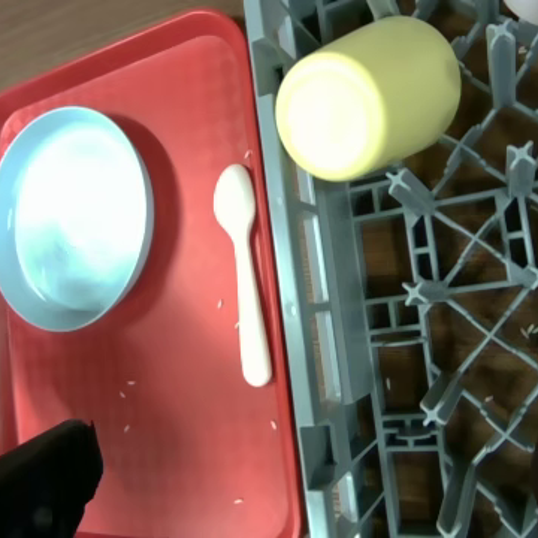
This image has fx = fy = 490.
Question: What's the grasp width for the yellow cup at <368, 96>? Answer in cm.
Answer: Roughly 5.9 cm

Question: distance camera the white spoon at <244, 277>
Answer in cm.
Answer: Roughly 34.3 cm

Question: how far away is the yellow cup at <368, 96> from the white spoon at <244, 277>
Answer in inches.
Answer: Roughly 7.0 in

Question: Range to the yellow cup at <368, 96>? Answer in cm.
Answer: Roughly 20.1 cm

